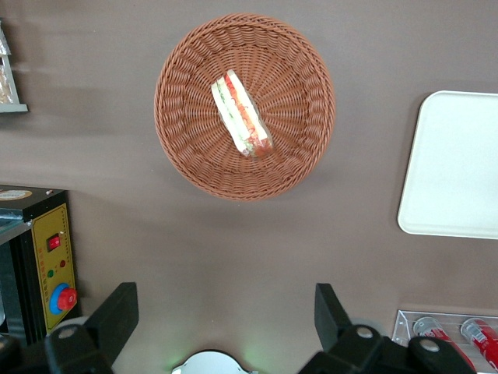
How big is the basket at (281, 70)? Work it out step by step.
True span ≈ 29.2 cm
Edge pixels: (179, 172), (309, 42)
Span in pixels = √((309 - 179)² + (172 - 42)²) = 184 px
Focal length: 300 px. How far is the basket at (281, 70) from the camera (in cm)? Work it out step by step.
Distance from the camera = focal length × true span / span in pixels = 300 × 29.2 / 184 = 47.6 cm
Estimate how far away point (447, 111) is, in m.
0.526
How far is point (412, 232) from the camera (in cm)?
58.6
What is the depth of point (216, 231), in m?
0.608
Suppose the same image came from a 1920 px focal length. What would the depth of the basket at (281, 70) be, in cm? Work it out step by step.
Distance from the camera = focal length × true span / span in pixels = 1920 × 29.2 / 184 = 304.7 cm
